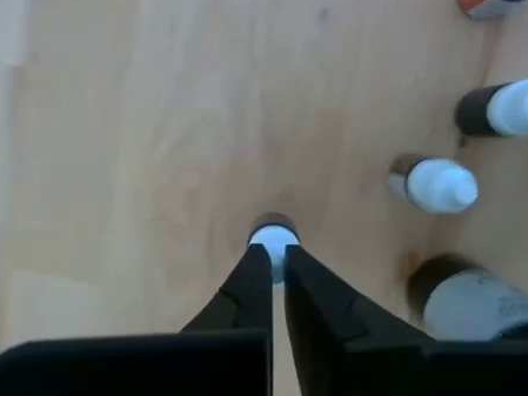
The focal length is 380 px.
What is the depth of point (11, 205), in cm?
17.6
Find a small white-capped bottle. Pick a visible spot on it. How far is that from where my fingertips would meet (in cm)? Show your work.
Where the fingertips would meet: pixel (277, 258), depth ≈ 11.0 cm
Small white-capped bottle: pixel (428, 180), depth ≈ 12.7 cm
Forward = object depth - fingertip depth = 12.7 - 11.0 = 1.7 cm
Right of the fingertips ≈ 5.2 cm
Down from the fingertips ≈ -2.3 cm
Total distance = √(forward² + right² + down²) = √(1.7² + 5.2² + (-2.3)²) = 5.9 cm
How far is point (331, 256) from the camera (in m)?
0.167
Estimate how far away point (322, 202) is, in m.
0.163
